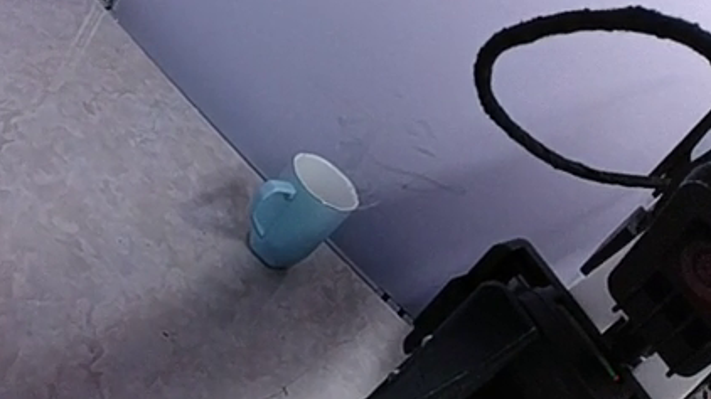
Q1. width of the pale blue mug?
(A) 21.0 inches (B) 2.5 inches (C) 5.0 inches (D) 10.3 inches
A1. C

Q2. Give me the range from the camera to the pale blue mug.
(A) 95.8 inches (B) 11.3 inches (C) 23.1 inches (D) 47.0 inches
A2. C

